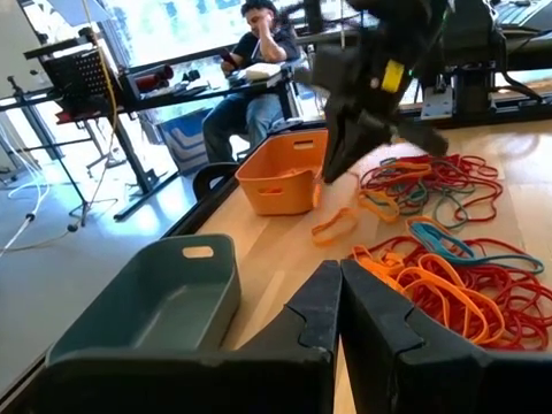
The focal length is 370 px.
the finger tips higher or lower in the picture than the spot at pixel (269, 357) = higher
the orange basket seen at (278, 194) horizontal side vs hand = left
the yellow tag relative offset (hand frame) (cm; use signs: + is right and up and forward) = [6.8, 6.2, 26.7]
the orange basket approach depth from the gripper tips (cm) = 34.5
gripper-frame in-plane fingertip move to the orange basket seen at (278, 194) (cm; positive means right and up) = [-4.6, -8.4]
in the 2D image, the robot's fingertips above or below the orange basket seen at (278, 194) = below
